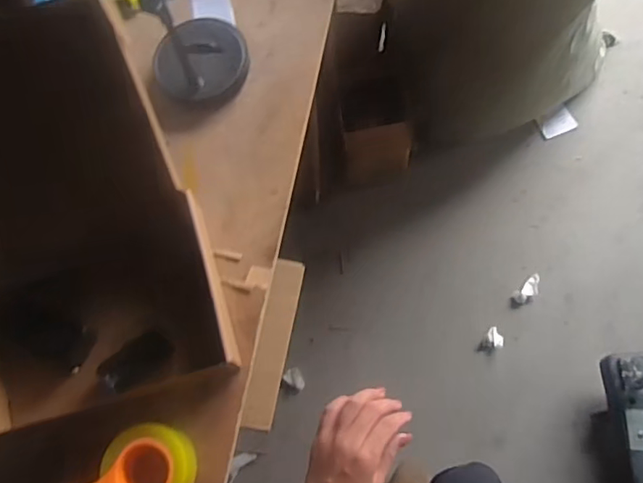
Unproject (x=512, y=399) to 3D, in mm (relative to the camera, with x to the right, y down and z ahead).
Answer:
(514, 426, 1478)

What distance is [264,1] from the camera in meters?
1.000

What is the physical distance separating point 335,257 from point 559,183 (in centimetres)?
67.8

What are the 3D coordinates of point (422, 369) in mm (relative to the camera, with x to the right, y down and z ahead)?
(284, 360, 1529)

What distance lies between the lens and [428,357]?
1.540m

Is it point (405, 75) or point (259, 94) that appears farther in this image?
point (405, 75)

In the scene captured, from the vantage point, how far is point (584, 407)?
1.487m

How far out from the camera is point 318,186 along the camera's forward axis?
152.4cm

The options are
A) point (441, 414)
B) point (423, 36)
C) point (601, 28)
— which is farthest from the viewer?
point (601, 28)

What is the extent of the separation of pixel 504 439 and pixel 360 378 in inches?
15.88

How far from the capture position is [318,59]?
3.028ft

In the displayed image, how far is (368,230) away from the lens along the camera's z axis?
1.568 m

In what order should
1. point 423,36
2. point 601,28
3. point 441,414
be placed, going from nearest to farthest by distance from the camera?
point 423,36
point 441,414
point 601,28

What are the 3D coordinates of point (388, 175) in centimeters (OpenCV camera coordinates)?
(18.9, -18.7, 154.1)

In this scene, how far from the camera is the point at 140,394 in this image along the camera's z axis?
30.31 inches

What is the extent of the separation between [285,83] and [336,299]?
31.10 inches

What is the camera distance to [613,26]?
1847 mm

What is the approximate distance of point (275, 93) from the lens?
2.964ft

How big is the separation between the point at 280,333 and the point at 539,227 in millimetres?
939

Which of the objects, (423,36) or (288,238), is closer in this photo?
(423,36)

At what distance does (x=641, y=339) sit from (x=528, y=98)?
73.2 cm

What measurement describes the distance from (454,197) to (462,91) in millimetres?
303

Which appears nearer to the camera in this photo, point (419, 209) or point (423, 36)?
point (423, 36)
